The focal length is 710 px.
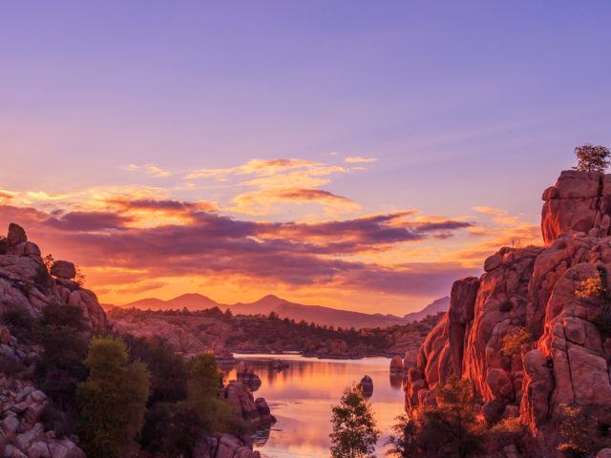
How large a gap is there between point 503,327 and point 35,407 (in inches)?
1825

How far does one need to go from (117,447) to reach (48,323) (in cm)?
2199

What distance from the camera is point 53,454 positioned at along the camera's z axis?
52469 mm

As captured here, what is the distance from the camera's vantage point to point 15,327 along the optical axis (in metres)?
70.8

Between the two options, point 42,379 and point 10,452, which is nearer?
point 10,452

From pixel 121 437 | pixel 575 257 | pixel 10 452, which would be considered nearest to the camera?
pixel 10 452

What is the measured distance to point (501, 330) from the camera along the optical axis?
244 ft

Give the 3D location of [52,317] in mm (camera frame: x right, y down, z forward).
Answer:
(-27195, 9511, 76000)

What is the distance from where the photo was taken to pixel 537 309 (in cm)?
7194

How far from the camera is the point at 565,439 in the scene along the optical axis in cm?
5375

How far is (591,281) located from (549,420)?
13689 millimetres

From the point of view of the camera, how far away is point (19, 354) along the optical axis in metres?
65.4

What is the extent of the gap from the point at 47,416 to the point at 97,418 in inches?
162

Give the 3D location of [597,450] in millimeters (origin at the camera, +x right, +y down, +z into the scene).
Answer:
(20587, 15668, 49812)

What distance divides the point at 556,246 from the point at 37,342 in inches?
2111

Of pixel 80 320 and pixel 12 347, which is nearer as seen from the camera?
pixel 12 347

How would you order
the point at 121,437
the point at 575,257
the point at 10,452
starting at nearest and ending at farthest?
the point at 10,452, the point at 121,437, the point at 575,257

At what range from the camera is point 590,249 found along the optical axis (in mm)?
70500

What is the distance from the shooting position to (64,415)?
57.8 m

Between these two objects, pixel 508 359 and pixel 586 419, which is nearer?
pixel 586 419

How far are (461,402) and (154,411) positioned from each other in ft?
94.4

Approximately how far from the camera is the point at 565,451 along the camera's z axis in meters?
52.9

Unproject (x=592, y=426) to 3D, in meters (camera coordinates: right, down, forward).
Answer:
(21.30, 14.64, 52.41)
